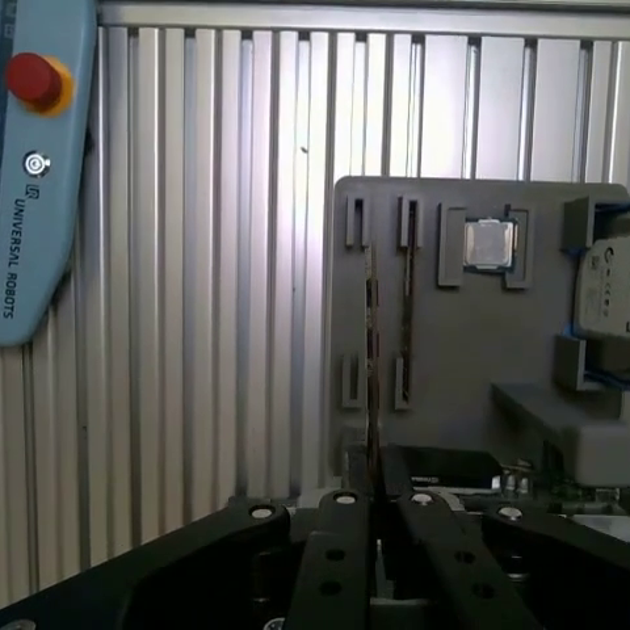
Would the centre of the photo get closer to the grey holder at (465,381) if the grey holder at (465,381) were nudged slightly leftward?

Yes

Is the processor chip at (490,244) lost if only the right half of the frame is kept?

No

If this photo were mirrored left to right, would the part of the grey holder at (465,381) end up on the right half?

No

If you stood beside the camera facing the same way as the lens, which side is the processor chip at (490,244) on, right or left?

Right

